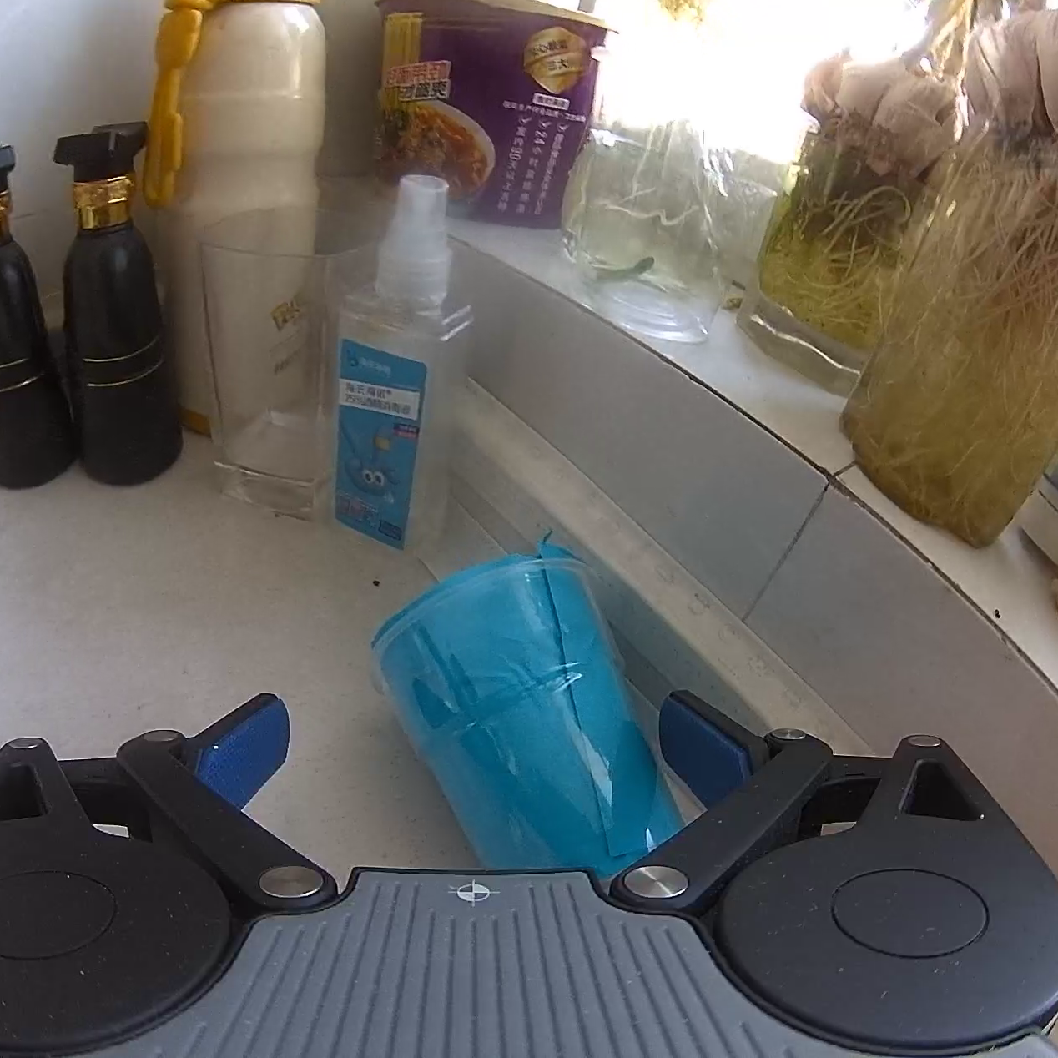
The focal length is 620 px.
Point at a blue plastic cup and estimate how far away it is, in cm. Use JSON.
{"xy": [517, 708], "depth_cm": 13.9}
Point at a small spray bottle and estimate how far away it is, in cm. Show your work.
Location: (392, 375)
Edge pixels: (339, 353), (465, 368)
Apparent size = √((465 − 339)² + (368 − 353)²) = 127 px
Actual size ≈ 4.2 cm
Distance = focal length × actual size ÷ apparent size = 620 × 4.2 ÷ 127 = 20.5 cm
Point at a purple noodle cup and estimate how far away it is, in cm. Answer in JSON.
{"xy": [492, 99], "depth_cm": 20.1}
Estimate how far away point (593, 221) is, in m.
0.221
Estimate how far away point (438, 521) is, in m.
0.237
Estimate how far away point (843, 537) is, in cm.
13.6
